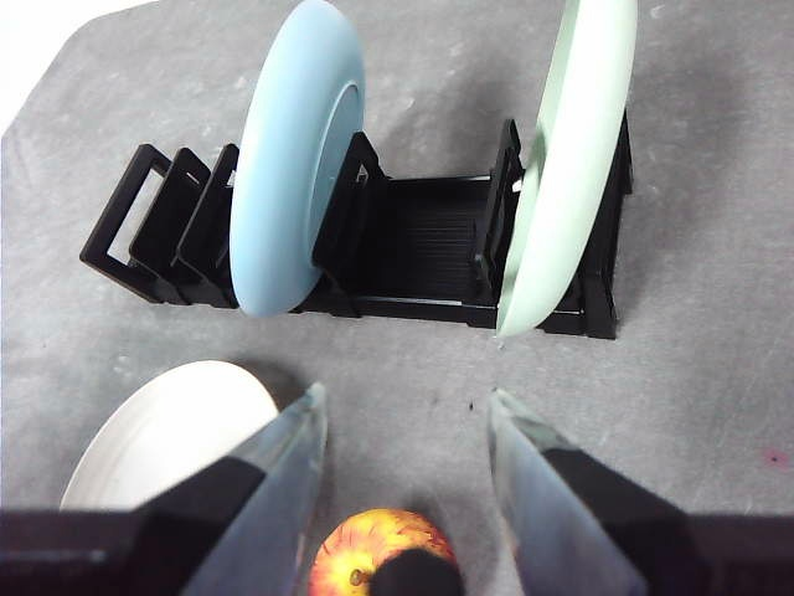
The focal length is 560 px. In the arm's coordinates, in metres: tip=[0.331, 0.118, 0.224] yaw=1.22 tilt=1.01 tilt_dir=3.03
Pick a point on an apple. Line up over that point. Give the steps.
Apple: pixel (376, 534)
Spot straight below the gripper: (541, 555)
Error right in the picture ≈ -0.068 m
Error up in the picture ≈ 0.003 m
Picture right, in the arm's axes = (cos(yaw), sin(yaw)) = (cos(1.22), sin(1.22)) = (0.344, 0.939)
Picture up, in the arm's axes = (-sin(yaw), cos(yaw)) = (-0.939, 0.344)
Move = error right × picture right + error up × picture up = -0.068 × (0.344, 0.939) + 0.003 × (-0.939, 0.344) = (-0.026, -0.063) m
Target = tip + move = (0.331, 0.118) + (-0.026, -0.063) = (0.305, 0.055) m
Distance to move = √((-0.026)² + (-0.063)²) = 0.068 m
Lined up already (within 0.02 m)? 0.068 ≥ 0.02, so no
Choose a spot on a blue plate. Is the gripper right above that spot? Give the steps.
Blue plate: pixel (307, 104)
Spot straight below the gripper: (541, 555)
Error right in the picture ≈ -0.065 m
Error up in the picture ≈ 0.181 m
Picture right, in the arm's axes = (cos(yaw), sin(yaw)) = (cos(1.22), sin(1.22)) = (0.344, 0.939)
Picture up, in the arm's axes = (-sin(yaw), cos(yaw)) = (-0.939, 0.344)
Move = error right × picture right + error up × picture up = -0.065 × (0.344, 0.939) + 0.181 × (-0.939, 0.344) = (-0.192, 0.001) m
Target = tip + move = (0.331, 0.118) + (-0.192, 0.001) = (0.139, 0.119) m
Distance to move = √((-0.192)² + 0.001²) = 0.192 m
Lined up (within 0.02 m)? 0.192 ≥ 0.02, so no
